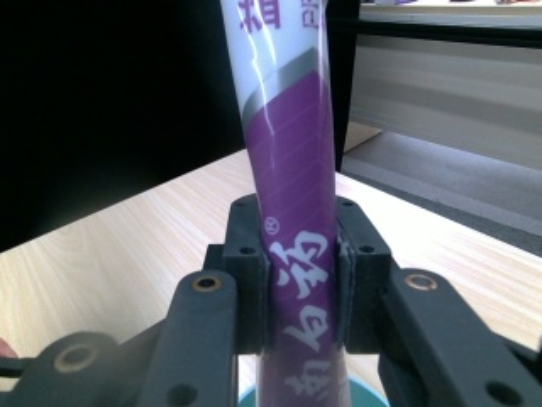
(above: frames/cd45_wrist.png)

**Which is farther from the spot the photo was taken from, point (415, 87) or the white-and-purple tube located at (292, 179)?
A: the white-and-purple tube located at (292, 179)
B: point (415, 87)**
B

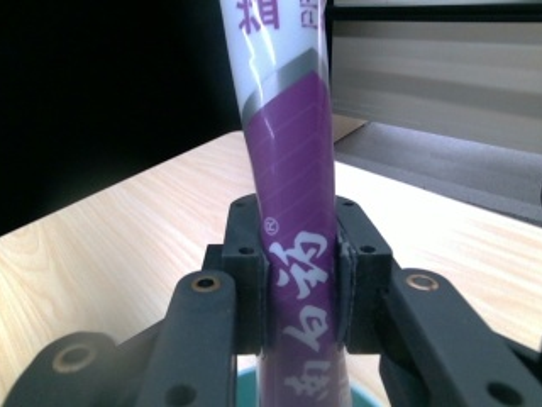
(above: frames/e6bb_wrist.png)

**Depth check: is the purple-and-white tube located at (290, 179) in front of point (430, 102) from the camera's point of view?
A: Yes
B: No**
A

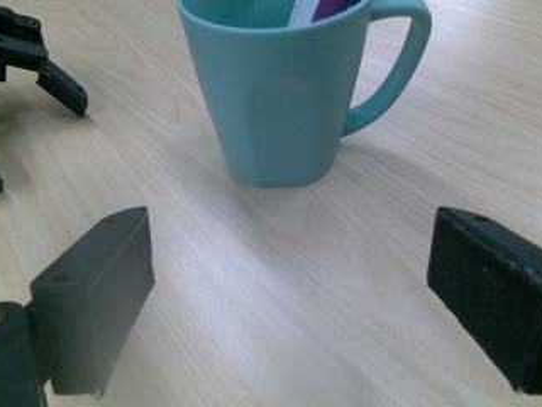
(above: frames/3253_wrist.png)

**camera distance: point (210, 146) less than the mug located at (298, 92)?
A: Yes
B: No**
B

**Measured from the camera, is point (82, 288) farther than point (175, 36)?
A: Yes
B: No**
B

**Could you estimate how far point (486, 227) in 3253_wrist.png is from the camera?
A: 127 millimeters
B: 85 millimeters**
B

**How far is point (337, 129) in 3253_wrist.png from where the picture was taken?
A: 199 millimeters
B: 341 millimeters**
A

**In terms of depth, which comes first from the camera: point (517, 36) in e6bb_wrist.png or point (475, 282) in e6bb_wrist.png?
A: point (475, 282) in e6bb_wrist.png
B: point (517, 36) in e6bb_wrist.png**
A

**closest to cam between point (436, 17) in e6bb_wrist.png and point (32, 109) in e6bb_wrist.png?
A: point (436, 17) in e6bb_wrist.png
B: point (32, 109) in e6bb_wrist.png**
B

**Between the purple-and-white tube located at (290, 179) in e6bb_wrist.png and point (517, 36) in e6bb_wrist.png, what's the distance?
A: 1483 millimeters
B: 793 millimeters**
A

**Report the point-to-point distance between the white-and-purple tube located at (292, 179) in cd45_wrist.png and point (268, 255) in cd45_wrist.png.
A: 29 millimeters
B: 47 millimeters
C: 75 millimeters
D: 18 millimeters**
D

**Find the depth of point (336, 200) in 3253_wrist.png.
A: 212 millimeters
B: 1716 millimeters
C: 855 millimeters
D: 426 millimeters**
A

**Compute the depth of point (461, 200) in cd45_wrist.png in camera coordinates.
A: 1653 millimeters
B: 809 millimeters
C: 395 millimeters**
A

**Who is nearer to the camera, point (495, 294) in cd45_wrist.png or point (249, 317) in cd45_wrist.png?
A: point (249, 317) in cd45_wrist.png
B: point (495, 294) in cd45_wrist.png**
A

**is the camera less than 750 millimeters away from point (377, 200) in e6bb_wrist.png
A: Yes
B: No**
A

